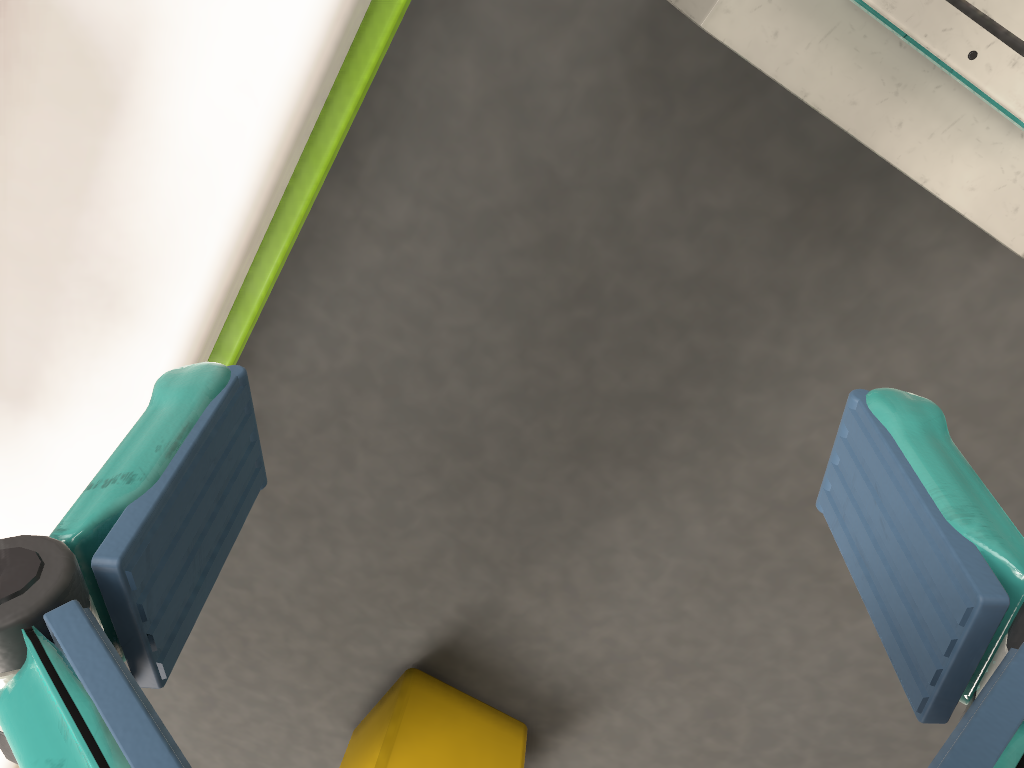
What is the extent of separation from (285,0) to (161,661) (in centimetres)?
27.4

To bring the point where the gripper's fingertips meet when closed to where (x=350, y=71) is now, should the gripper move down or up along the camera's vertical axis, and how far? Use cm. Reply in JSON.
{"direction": "up", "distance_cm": 15.0}

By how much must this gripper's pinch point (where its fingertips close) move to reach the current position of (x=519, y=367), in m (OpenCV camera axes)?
(0.007, -0.035, 1.136)

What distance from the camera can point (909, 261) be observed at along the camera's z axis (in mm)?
1101

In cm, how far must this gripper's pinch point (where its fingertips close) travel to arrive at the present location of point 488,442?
122.5

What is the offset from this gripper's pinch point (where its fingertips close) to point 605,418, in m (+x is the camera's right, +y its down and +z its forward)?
(0.146, 0.047, 1.164)

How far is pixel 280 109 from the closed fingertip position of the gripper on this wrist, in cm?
24.8

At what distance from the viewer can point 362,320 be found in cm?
126.7

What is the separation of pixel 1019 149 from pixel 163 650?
1006 millimetres

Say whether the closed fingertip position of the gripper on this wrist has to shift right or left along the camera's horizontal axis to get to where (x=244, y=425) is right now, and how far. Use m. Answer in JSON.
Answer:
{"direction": "left", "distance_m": 0.048}

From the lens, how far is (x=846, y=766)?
166.3 cm

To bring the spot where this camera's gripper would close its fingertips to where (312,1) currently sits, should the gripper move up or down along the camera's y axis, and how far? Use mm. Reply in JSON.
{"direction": "up", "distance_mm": 153}

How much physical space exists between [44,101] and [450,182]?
81.7 centimetres

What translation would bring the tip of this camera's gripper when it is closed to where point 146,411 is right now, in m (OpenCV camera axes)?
(-0.059, -0.004, -0.017)

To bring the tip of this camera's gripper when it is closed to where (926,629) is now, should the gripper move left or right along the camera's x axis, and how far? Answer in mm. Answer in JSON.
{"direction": "right", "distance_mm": 48}

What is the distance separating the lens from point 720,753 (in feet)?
5.565

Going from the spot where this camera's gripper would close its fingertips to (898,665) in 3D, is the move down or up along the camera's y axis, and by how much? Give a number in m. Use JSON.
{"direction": "down", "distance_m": 0.030}

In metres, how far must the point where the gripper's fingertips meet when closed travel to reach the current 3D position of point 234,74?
0.256

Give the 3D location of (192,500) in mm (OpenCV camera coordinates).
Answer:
(-45, 16, 112)

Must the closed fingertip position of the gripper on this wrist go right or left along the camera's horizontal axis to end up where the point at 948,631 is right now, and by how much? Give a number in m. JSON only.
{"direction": "right", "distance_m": 0.048}
